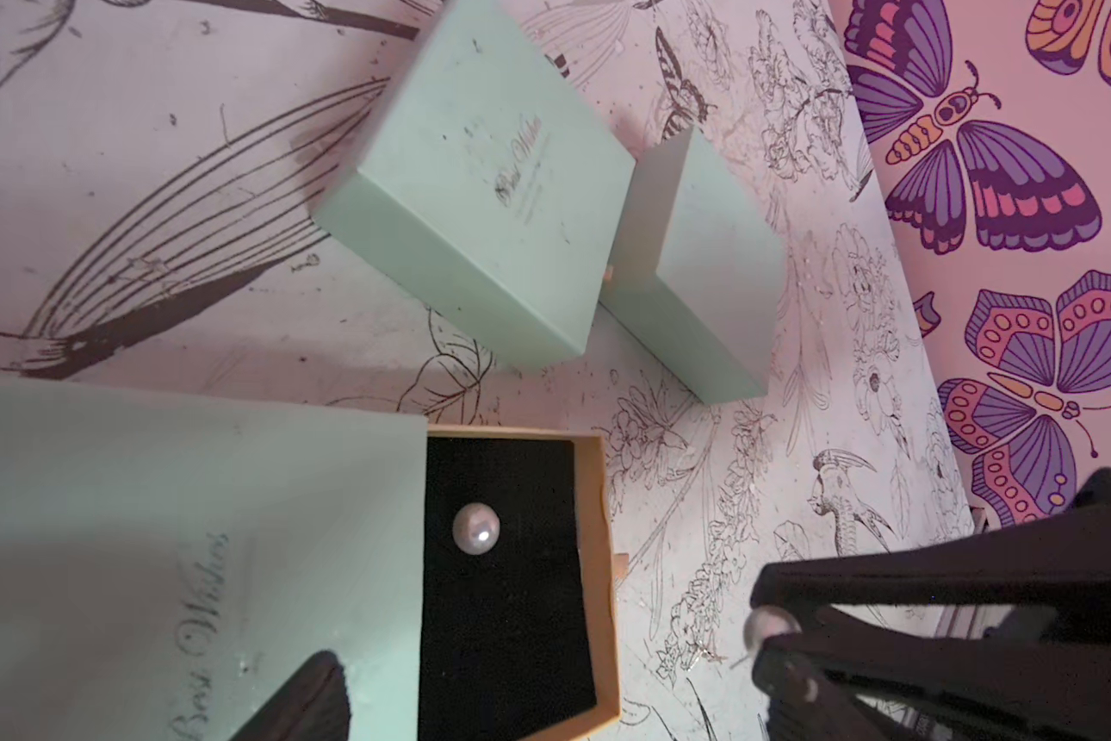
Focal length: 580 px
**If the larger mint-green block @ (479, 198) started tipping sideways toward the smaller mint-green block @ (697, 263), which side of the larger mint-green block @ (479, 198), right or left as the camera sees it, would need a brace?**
right

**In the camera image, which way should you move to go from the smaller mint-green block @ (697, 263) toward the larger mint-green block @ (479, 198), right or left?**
left

